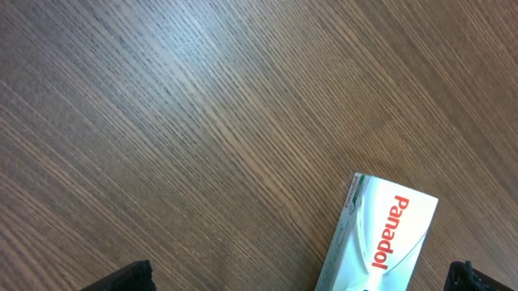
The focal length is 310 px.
1. Which direction, left or right, aligns the end effector with the white Panadol box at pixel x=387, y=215?
Right.
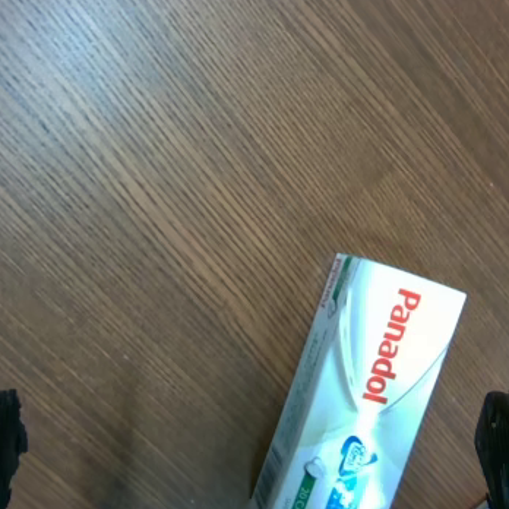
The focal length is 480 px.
2. Which direction, left or right, aligns the end effector with the white Panadol box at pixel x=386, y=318?
Right.
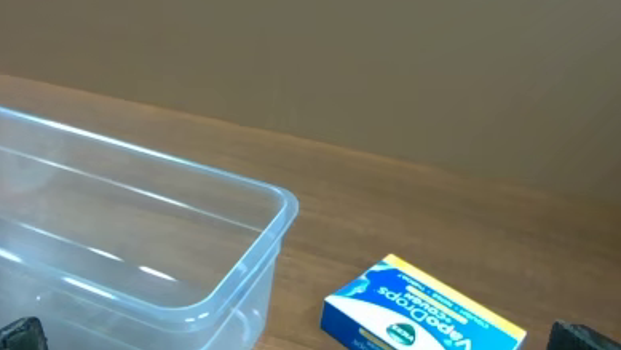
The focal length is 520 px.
3. Which direction, left or right, aligns the end effector with the container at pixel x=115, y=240?
Left.
